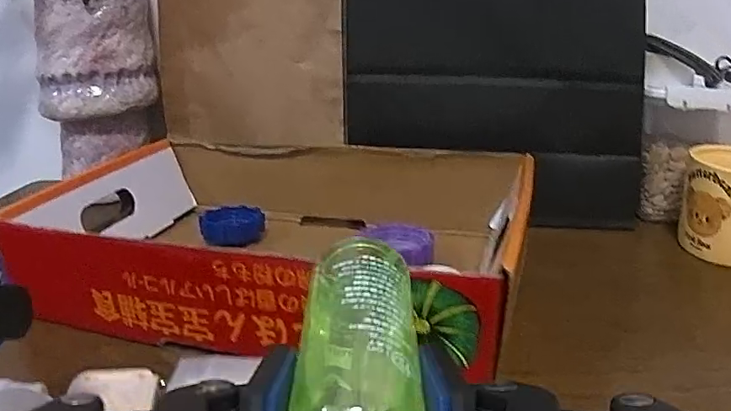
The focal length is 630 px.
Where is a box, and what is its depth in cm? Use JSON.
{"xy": [146, 280], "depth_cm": 33.8}
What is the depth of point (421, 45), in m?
0.513
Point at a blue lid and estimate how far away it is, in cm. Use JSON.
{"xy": [226, 226], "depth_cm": 49.6}
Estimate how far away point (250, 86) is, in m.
0.596
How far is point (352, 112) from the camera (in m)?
0.540
